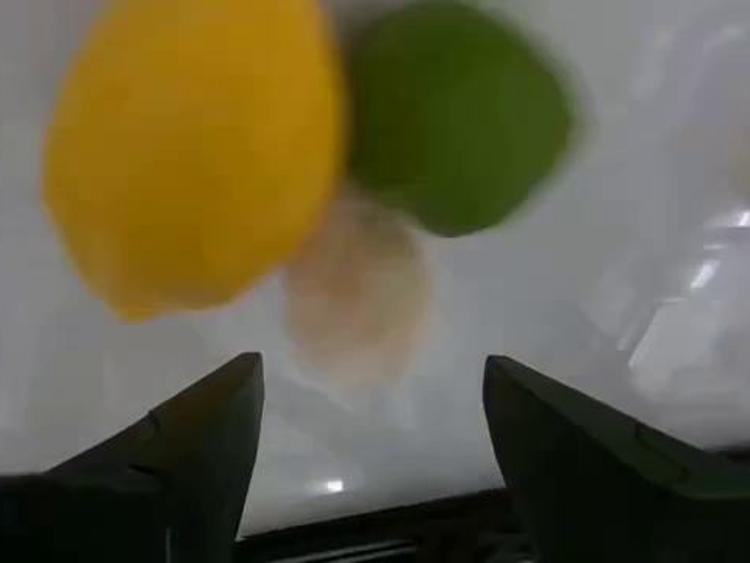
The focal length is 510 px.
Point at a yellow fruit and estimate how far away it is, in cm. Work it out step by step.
Pixel: (194, 155)
Opposite edges: (46, 160), (339, 160)
Size in the image = 339 - 46 = 293 px
True size ≈ 5.0 cm
Distance = focal length * true size / size in the image = 510 * 5.0 / 293 = 8.7 cm
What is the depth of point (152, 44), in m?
0.077
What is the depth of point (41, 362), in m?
0.162
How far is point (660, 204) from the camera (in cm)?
16.2
